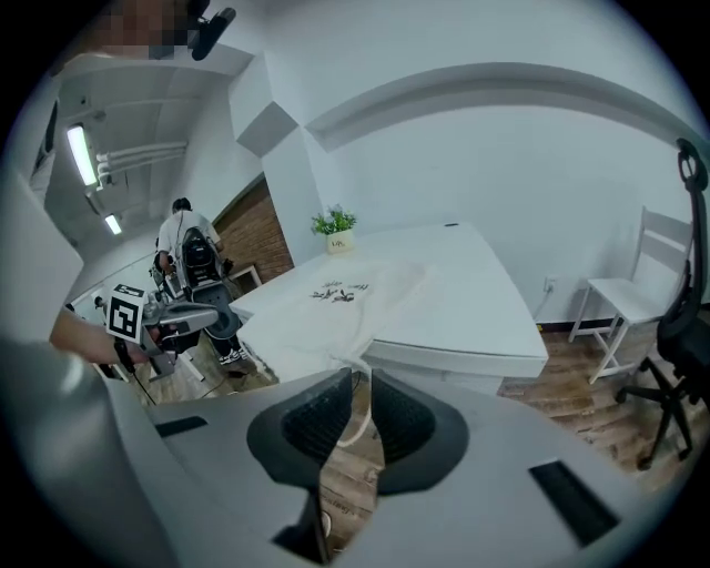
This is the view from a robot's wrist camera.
Q: How much extra depth does point 323,154 have over point 463,189 in mm?
A: about 165 mm
Q: How far is the table @ 465,312 from where the picture was taken in mm?
A: about 165 mm
Q: camera to point 266,263 distance pls
Answer in mm.
A: about 1698 mm
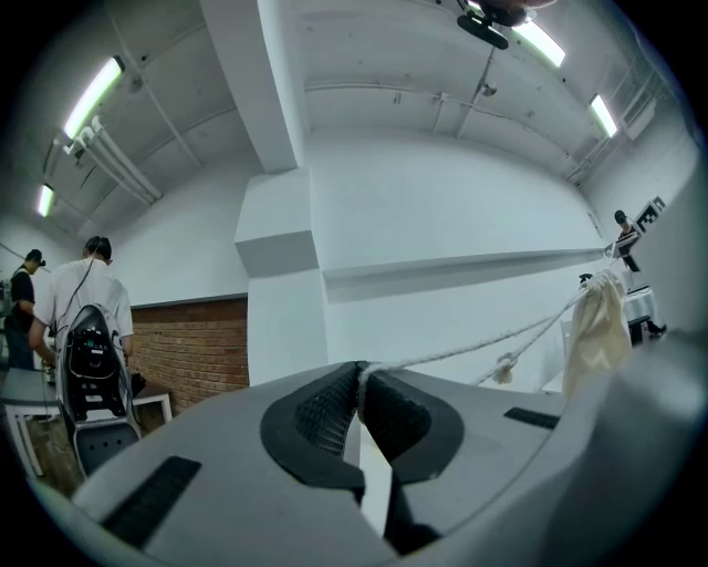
Q: How much extra depth does point 415,152 have over point 453,217 in mm?
A: about 244 mm
Q: How far is point 224,271 from where the picture was taken in mm?
A: about 922 mm
Q: camera to point 331,147 distance pls
Answer in mm.
A: about 1291 mm
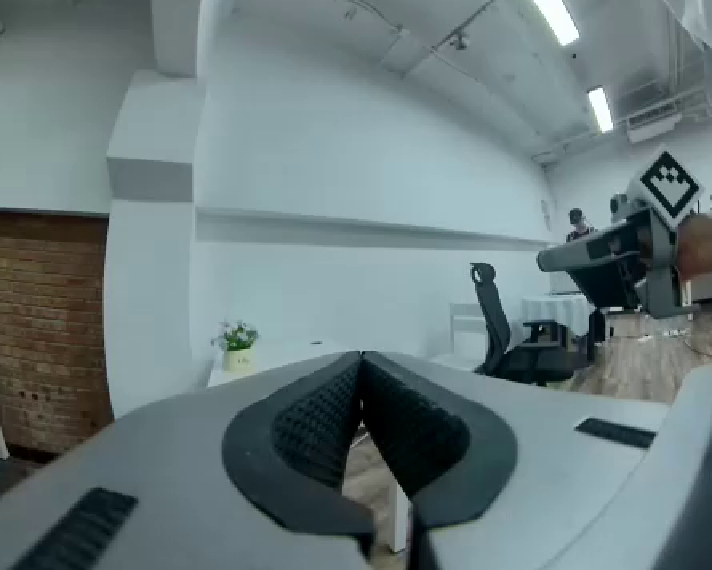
Q: How much extra depth does point 352,289 have over the white table @ 285,354 in mm?
A: about 548 mm
Q: How far is point 226,106 from where the picture was taken in mm?
A: about 1079 mm
Q: camera to point 232,303 distance pls
Answer in mm.
A: about 1289 mm
